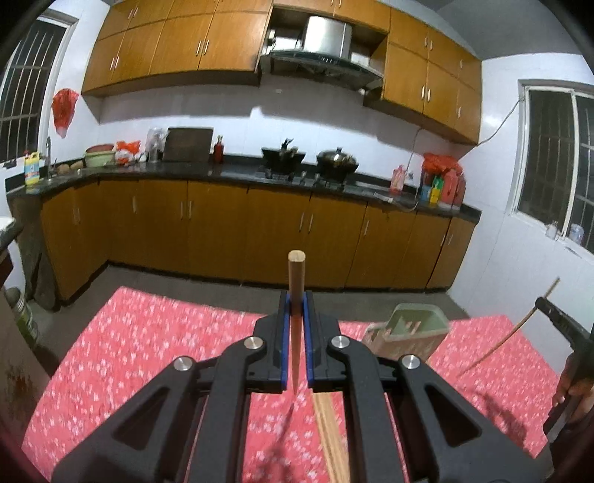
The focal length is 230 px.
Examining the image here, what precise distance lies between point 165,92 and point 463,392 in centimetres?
247.2

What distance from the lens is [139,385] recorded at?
235 millimetres

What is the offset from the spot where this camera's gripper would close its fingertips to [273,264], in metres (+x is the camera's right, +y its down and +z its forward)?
(-0.153, 0.116, 1.402)

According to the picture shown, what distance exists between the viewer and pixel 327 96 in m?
1.625

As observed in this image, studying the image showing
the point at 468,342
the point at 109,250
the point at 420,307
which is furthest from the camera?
the point at 109,250

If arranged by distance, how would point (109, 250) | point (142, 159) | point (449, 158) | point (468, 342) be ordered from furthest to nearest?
point (449, 158), point (142, 159), point (109, 250), point (468, 342)

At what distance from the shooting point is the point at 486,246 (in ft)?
4.792

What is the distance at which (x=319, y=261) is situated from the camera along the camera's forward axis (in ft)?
5.106

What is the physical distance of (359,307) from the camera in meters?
1.564

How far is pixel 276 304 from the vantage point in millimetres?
1473

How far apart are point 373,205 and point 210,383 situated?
149.8 centimetres

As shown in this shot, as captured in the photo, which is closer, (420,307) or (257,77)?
(420,307)

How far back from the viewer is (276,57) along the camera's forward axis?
112.8 centimetres

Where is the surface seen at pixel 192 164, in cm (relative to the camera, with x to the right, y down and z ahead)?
(-78.0, -58.3, 152.3)

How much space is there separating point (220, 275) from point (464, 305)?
6.928 feet

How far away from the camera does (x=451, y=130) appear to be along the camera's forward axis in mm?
1484

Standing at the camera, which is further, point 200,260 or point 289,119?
point 289,119

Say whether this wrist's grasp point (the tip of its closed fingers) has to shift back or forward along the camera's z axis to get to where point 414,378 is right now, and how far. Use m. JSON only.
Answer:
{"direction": "back", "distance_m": 0.075}

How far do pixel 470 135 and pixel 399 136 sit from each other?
0.736 m

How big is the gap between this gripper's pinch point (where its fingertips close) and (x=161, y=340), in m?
0.347

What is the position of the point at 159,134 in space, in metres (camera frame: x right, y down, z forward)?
(-1.126, -0.891, 1.484)

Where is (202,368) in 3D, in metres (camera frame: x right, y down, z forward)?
(-0.033, 0.044, 0.066)

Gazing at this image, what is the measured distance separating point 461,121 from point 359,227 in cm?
143.4

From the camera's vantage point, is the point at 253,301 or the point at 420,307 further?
the point at 253,301

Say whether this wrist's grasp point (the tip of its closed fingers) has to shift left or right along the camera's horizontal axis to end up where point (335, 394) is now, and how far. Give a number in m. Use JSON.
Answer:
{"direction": "right", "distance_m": 0.063}

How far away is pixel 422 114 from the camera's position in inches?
55.58

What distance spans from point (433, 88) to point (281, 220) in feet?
5.458
